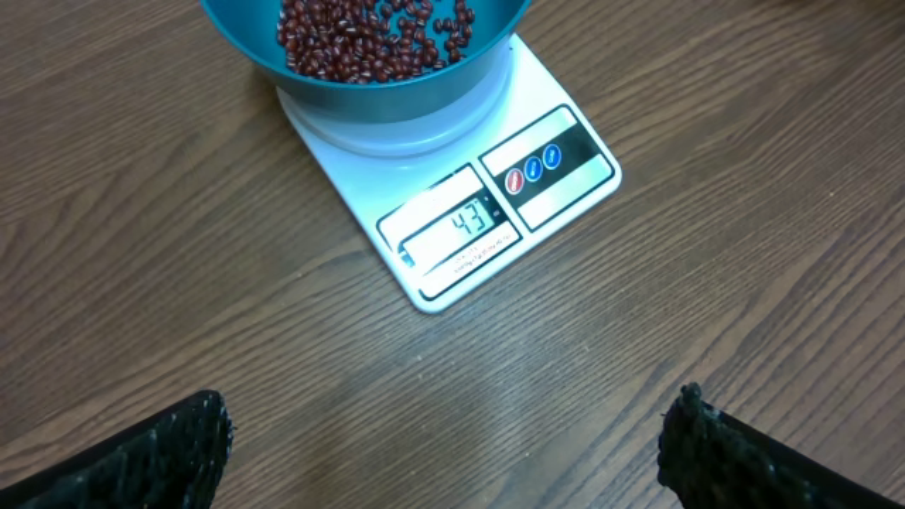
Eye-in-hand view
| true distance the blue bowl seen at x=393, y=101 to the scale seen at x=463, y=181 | 7.3 cm |
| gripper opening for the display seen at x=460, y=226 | 2.0 cm |
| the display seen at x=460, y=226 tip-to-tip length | 5.3 cm |
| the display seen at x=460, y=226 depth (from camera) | 26.6 cm |
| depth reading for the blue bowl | 21.2 cm |
